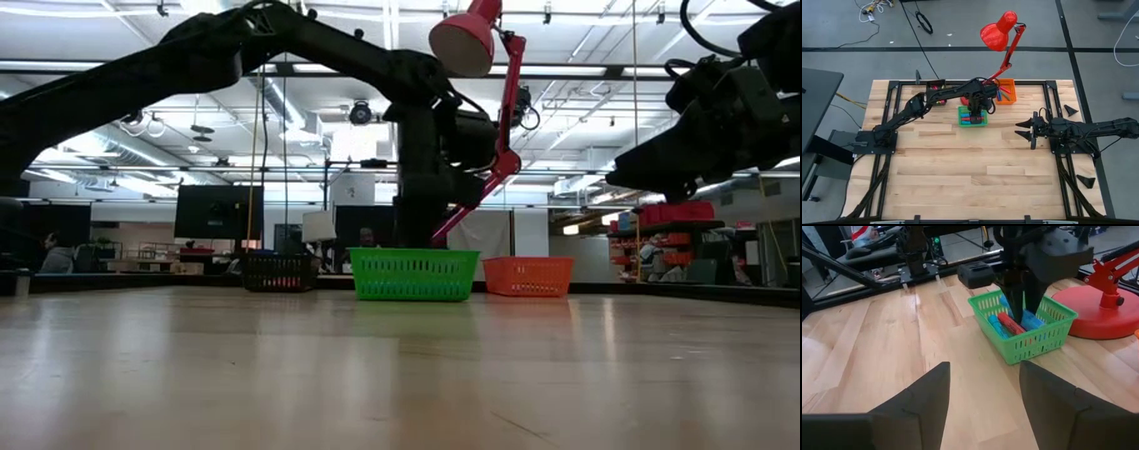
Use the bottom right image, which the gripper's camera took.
forward TCP travel left to the red marker at (1011, 323) = 24.9 cm.
the red marker at (1011, 323) horizontal offset from tool tip = 6.6 cm right.
